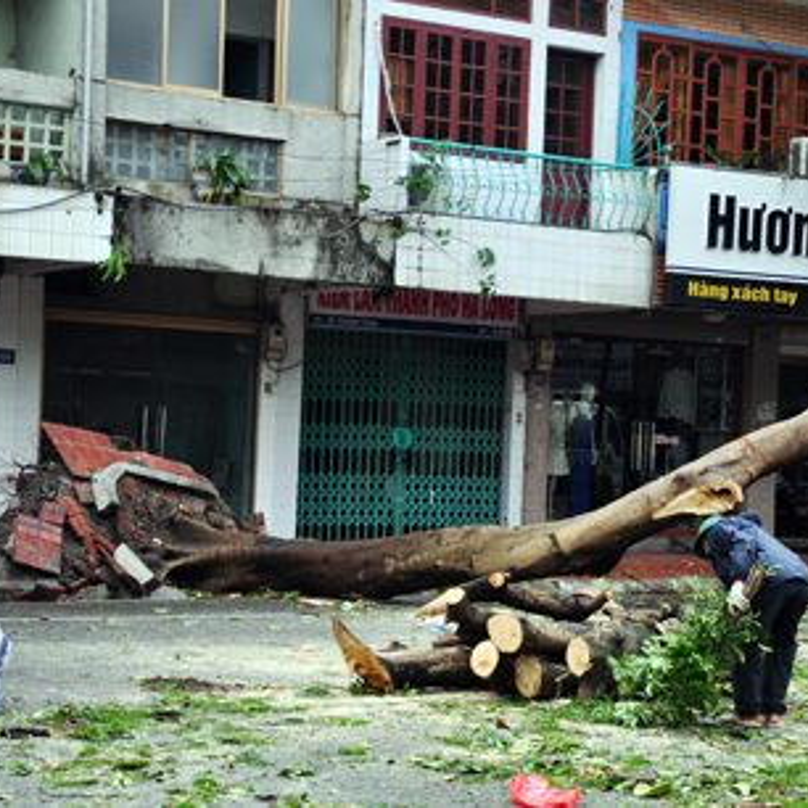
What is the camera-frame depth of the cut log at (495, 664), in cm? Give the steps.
Edges: (470, 655), (515, 688)
Physical size across the view ≈ 33.2 cm
Apparent size = sqrt((515 - 470)^2 + (688 - 655)^2) = 56 px
Focal length ≈ 1400 px
Depth = focal length * physical size / apparent size = 1400 * 33.2 / 56 = 830.0 cm
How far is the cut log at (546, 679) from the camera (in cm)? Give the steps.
Edges: (514, 679), (579, 680)
Physical size across the view ≈ 38.8 cm
Apparent size = sqrt((579 - 514)^2 + (680 - 679)^2) = 65 px
Depth = focal length * physical size / apparent size = 1400 * 38.8 / 65 = 835.7 cm
